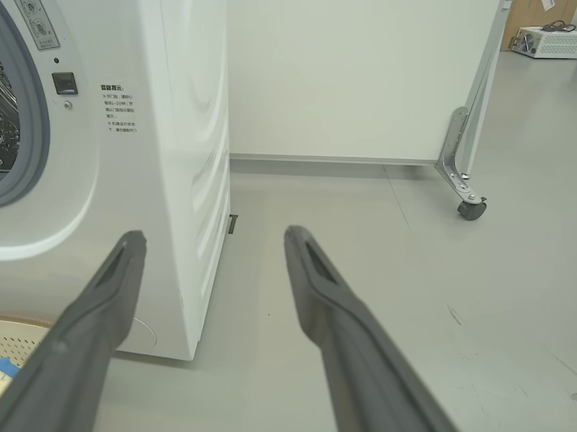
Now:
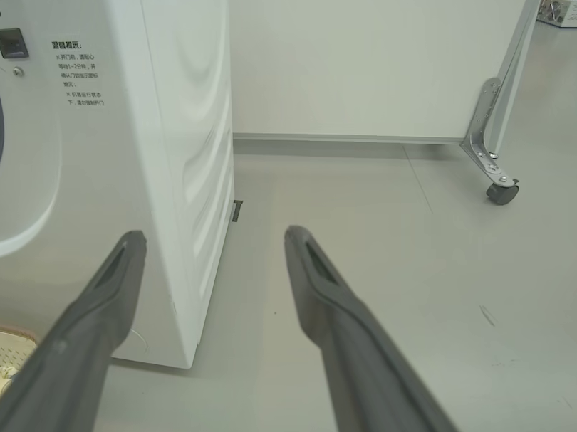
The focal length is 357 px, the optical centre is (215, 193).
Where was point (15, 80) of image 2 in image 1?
[64, 111]
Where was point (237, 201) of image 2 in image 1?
[233, 215]
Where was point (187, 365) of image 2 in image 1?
[190, 358]
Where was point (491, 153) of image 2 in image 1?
[463, 174]
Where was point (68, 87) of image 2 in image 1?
[110, 118]
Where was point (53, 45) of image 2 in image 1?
[102, 87]
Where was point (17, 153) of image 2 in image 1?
[58, 168]
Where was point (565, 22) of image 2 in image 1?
[537, 53]
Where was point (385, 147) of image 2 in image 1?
[368, 168]
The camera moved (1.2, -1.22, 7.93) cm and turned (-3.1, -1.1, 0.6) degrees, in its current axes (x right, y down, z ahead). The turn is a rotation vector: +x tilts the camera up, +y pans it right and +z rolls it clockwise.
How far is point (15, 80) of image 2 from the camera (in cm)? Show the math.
Match in image 1: (64, 111)
Lens distortion: small
With the camera's turn undone = (64, 111) rotated by (3.1, 1.1, -0.6) degrees = (69, 93)
Parallax in x = 69 − 15 = 54 px
Pixels from centre = 69 − 215 = -146 px
Depth = (focal length × move right − pixels from centre × move ahead) ÷ parallax = (357 × 1.2 − (-146) × 7.93) ÷ 54 = (428.4 − (-1157.78)) ÷ 54 = 1586.18 ÷ 54 = 29.4 cm
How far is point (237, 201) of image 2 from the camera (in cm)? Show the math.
Match in image 1: (233, 215)
Lens distortion: small
With the camera's turn undone = (233, 215) rotated by (3.1, 1.1, -0.6) degrees = (240, 195)
Parallax in y = 195 − 201 = -6 px, too small to triangulate
Depth ≈ 86.0 cm
